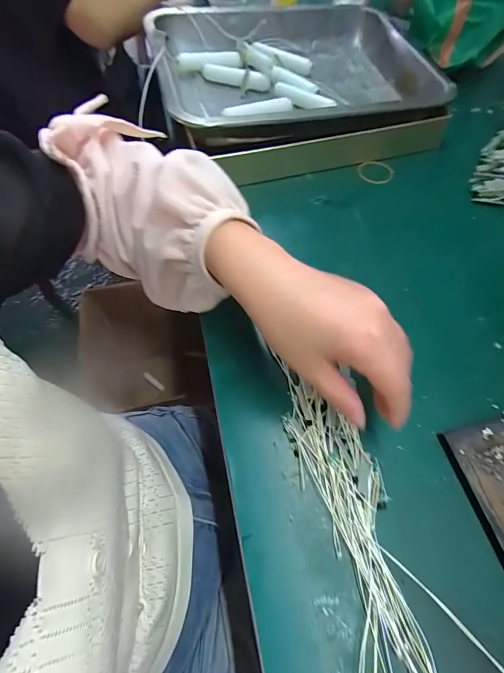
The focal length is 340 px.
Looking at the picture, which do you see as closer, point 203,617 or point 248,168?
point 203,617

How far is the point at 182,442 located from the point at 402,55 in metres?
0.649

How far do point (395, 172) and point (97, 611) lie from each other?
20.82 inches

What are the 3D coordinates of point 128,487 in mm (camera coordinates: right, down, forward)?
(-115, 143, 316)

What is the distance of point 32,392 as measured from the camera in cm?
23.2

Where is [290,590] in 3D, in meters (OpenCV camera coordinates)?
(0.027, 0.178, 0.229)

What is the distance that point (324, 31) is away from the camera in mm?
535

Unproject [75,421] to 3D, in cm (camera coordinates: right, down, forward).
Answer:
(-12.8, 6.2, 24.9)

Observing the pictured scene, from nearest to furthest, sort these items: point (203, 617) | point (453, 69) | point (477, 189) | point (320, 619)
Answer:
point (320, 619)
point (203, 617)
point (477, 189)
point (453, 69)

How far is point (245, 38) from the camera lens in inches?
20.26

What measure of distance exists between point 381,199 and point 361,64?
26.5 cm

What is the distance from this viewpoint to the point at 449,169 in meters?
0.450

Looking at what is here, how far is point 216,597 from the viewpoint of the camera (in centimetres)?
36.0

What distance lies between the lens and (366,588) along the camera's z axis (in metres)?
0.223

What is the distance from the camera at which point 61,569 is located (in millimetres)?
201

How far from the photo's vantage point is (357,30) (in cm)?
53.4

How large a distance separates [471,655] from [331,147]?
0.486 metres

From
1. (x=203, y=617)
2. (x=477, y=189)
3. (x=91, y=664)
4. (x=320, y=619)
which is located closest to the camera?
(x=91, y=664)

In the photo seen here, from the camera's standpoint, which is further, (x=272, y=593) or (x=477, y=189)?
(x=477, y=189)

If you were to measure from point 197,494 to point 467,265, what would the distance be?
1.289ft

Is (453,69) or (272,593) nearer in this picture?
(272,593)

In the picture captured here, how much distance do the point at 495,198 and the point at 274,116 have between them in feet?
0.904

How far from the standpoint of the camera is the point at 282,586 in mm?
230
